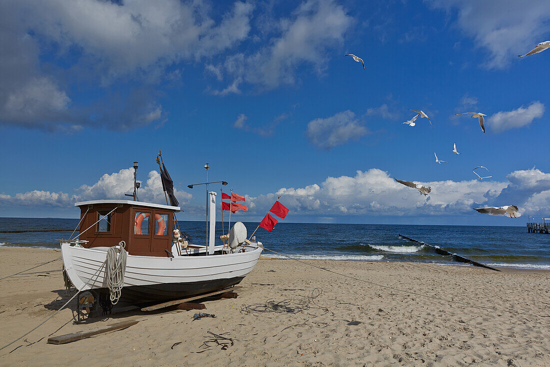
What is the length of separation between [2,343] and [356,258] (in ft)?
79.0

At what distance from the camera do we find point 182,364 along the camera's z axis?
15.8 feet

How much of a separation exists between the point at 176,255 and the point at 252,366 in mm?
4702

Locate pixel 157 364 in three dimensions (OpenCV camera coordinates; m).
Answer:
(-1.84, 2.83, 4.87)

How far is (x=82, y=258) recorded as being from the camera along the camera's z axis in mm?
6664

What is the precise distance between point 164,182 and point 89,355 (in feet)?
21.5

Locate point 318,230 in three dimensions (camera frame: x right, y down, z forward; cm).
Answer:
(1098, 1179, 7800)

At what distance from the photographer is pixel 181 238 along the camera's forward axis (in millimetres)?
9508

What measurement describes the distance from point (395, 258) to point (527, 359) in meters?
22.5

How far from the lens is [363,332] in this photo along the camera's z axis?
19.9 feet

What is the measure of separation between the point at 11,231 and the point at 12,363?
201 feet

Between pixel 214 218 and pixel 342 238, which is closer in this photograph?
pixel 214 218

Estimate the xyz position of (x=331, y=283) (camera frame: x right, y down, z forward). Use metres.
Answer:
(2.16, 3.81, 11.86)

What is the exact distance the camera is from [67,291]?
24.5 ft

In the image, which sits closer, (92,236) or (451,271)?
(92,236)

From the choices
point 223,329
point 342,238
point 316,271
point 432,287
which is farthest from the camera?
point 342,238

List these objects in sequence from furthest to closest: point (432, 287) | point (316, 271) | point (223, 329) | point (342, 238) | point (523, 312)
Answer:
point (342, 238) > point (316, 271) > point (432, 287) > point (523, 312) > point (223, 329)

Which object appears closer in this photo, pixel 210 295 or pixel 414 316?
pixel 414 316

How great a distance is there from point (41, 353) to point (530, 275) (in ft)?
67.5

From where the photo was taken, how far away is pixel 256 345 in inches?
217

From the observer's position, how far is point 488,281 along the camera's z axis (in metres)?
13.4

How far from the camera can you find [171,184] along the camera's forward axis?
10992mm

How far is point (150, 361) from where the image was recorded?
4957mm
